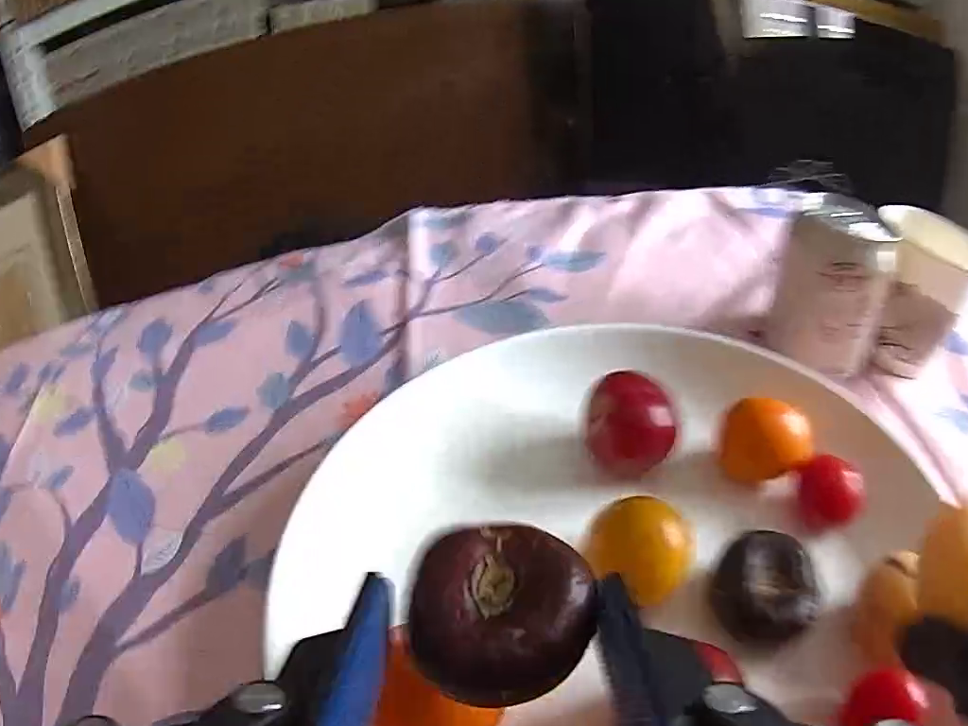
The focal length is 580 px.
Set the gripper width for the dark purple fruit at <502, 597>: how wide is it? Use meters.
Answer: 0.036
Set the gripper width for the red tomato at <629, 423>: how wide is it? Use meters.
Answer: 0.036
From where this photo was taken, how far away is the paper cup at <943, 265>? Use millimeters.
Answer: 218
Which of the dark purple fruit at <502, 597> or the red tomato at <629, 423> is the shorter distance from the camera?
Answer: dark purple fruit
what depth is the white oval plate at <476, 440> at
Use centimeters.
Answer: 24.3
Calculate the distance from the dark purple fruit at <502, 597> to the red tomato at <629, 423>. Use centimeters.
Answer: 12.1
